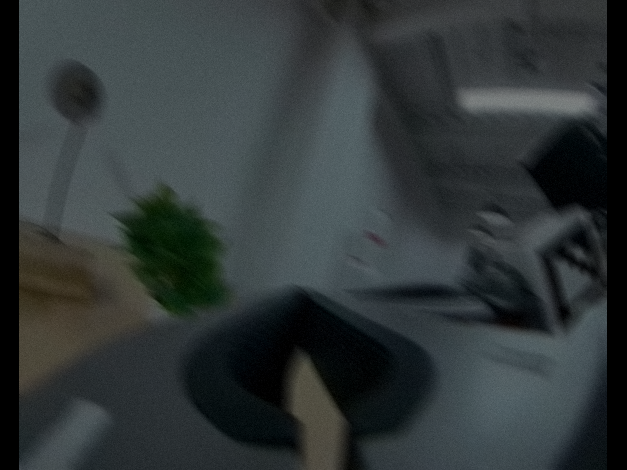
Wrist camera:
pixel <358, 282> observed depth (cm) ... 147.3
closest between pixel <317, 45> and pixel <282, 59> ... pixel <282, 59>
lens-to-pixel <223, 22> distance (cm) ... 62.7
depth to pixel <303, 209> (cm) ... 104.7
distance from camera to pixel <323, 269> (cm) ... 130.5
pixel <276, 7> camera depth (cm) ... 77.6
